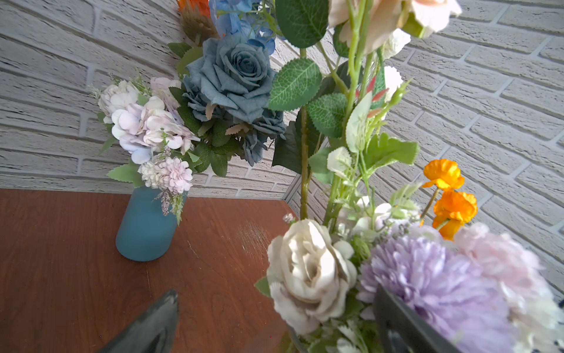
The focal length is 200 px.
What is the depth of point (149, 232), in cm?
36.5
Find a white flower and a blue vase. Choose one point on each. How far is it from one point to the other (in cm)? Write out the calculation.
White flower: pixel (118, 96), depth ~ 23.7 cm
Blue vase: pixel (147, 228), depth ~ 36.0 cm
Offset in the image plane ~ 18.0 cm
Depth offset = 36.0 - 23.7 = 12.3 cm
Distance = sqrt(offset in the image plane**2 + depth offset**2) = sqrt(18.0**2 + 12.3**2) = 21.8 cm
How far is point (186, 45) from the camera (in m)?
0.391
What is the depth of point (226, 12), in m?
0.203
